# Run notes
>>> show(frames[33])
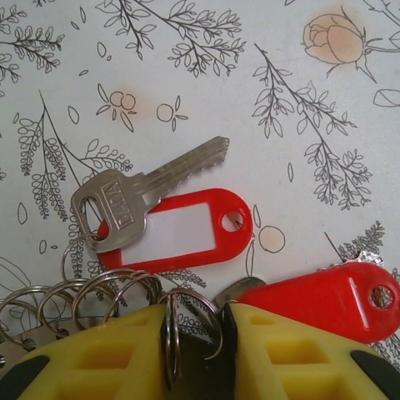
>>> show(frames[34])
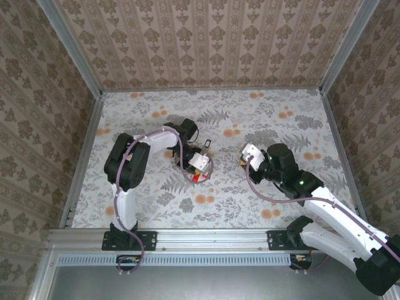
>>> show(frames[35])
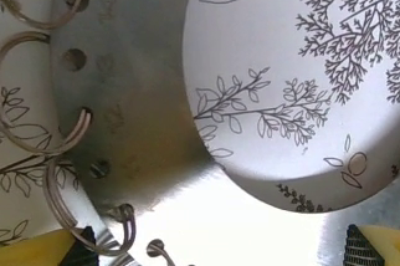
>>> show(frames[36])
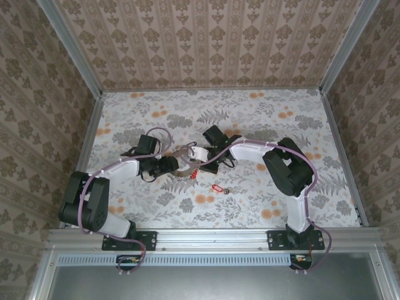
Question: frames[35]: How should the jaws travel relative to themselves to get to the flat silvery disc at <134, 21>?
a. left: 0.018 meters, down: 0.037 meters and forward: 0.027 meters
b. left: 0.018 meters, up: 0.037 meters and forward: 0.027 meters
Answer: b. left: 0.018 meters, up: 0.037 meters and forward: 0.027 meters

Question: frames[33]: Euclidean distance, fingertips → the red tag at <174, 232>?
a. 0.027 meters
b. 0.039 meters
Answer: a. 0.027 meters

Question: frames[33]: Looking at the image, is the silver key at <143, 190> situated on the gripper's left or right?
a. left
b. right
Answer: a. left

